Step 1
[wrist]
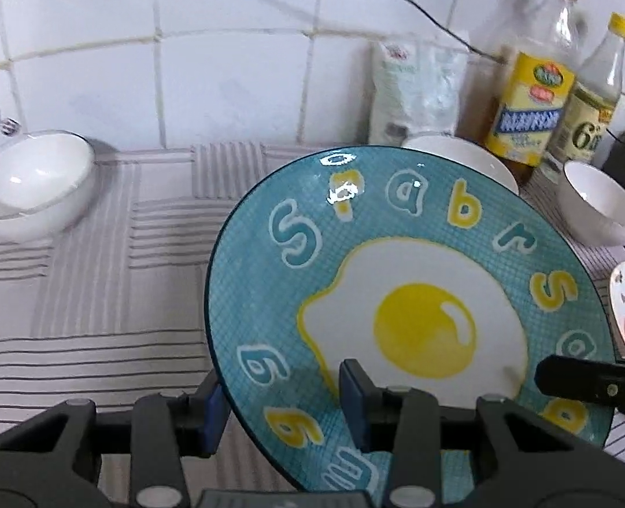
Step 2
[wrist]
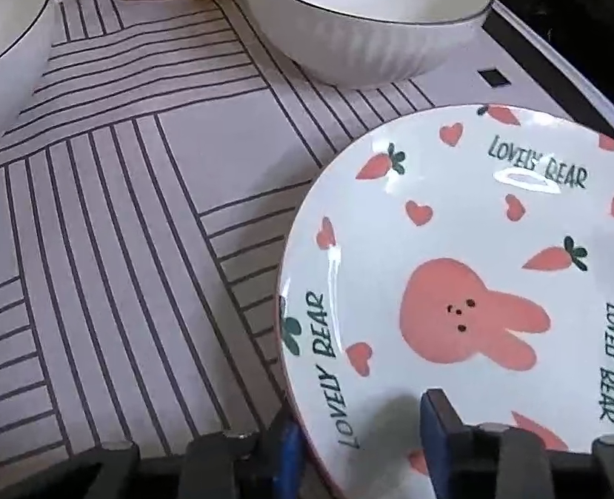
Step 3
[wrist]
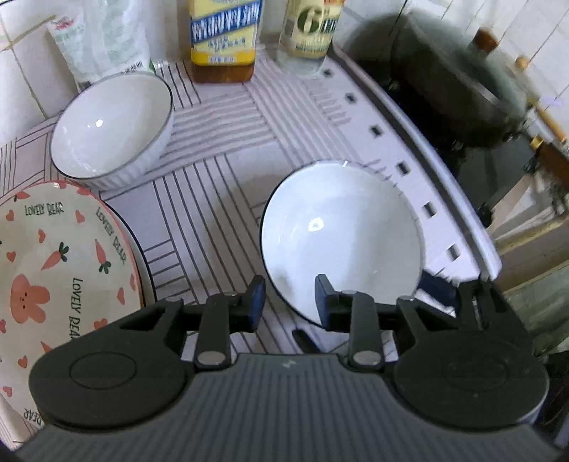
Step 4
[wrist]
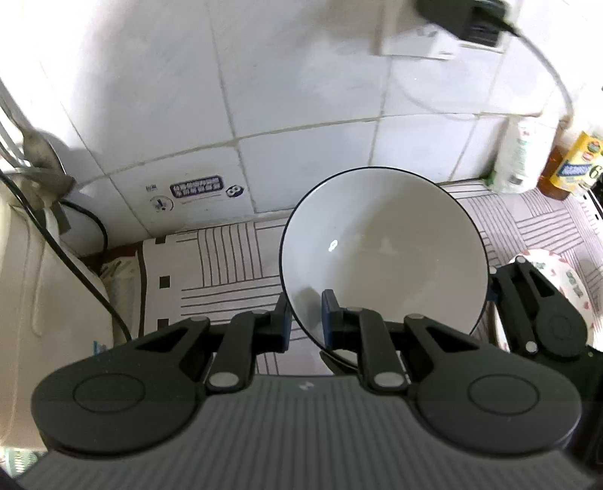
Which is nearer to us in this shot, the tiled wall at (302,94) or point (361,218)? Point (361,218)
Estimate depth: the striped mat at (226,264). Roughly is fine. 0.32m
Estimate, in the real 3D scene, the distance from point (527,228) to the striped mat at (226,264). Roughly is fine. 0.45m
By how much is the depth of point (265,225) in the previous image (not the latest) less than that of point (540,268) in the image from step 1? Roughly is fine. 0.05m
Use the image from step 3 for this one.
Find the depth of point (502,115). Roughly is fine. 0.24m
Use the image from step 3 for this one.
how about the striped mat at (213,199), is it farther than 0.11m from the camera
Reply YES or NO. YES
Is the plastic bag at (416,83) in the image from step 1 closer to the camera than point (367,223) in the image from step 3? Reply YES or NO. NO
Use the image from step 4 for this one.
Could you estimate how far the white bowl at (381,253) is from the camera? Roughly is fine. 0.17m
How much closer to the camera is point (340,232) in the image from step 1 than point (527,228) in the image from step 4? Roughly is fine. 0.14m
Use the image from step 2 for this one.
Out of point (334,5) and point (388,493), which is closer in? Point (388,493)
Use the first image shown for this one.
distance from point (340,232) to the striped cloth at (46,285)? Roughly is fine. 0.24m
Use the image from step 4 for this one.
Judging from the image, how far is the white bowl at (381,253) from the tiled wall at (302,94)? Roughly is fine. 0.16m
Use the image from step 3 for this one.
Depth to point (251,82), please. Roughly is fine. 0.29m
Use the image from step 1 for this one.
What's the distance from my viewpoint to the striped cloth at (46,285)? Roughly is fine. 0.29m
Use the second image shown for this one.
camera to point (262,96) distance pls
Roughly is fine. 0.25m
